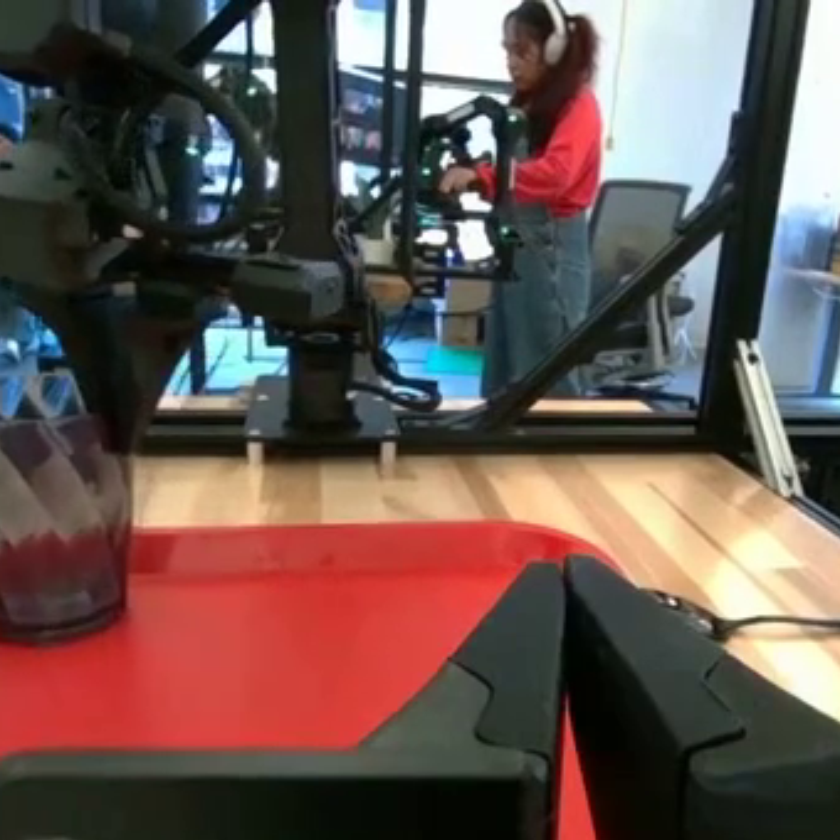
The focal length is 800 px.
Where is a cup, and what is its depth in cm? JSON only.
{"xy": [35, 478], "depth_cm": 34.4}
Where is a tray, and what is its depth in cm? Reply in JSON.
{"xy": [292, 626], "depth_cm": 41.7}
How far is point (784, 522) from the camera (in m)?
0.612
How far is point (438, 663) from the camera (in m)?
0.395
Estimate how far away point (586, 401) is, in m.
0.837
